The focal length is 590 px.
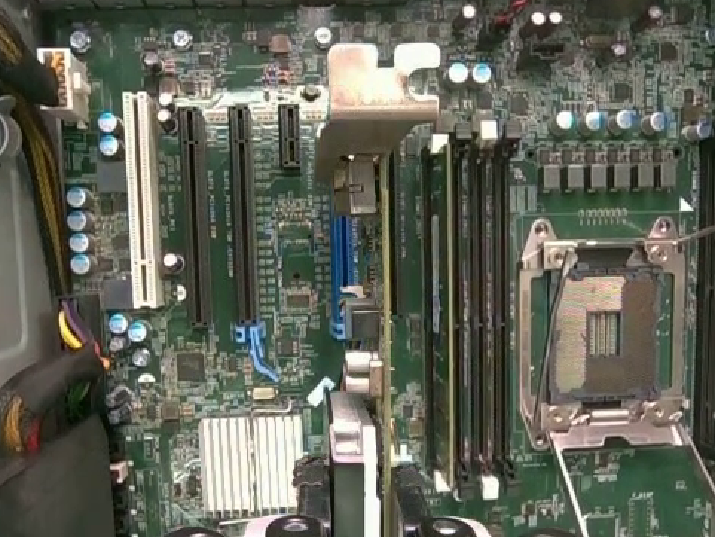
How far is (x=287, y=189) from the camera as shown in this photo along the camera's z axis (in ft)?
0.821

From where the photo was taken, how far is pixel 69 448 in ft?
0.618

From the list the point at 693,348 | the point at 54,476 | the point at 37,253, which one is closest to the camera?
the point at 54,476

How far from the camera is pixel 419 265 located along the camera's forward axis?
0.842 ft

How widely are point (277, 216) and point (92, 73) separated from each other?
96 millimetres

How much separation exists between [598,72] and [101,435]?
0.842ft

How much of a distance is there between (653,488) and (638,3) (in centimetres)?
21.2

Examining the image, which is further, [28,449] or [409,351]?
[409,351]

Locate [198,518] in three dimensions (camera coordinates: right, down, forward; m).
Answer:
(-0.070, 0.110, 0.248)

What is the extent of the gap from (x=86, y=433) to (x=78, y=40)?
15.8 centimetres

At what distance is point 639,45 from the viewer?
266mm

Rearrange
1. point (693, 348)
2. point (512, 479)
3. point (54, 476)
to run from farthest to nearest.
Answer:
point (693, 348) > point (512, 479) > point (54, 476)

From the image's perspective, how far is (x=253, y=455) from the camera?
9.67 inches

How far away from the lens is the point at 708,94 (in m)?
0.270

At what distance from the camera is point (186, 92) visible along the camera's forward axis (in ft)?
0.804

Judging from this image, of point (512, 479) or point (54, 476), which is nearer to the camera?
point (54, 476)

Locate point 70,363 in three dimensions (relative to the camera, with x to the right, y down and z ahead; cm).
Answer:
(-9.4, 3.1, 18.4)

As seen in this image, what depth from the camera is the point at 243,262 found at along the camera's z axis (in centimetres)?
24.7

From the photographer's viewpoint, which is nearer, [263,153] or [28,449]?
[28,449]

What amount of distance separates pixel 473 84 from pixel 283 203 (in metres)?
0.095

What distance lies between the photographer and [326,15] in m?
0.251

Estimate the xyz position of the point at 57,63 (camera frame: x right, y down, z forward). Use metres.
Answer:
(-0.112, -0.076, 0.215)

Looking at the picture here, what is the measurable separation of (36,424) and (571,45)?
257mm
